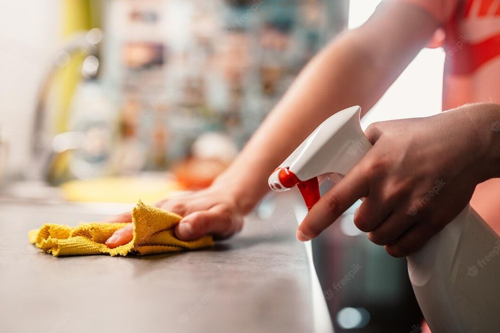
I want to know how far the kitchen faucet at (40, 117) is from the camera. 1311 mm.
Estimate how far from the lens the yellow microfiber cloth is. 639 mm.
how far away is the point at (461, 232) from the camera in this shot 573 mm.
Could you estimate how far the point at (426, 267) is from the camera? 582 mm.
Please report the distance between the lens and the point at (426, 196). 553 mm.
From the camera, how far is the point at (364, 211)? 559 mm.
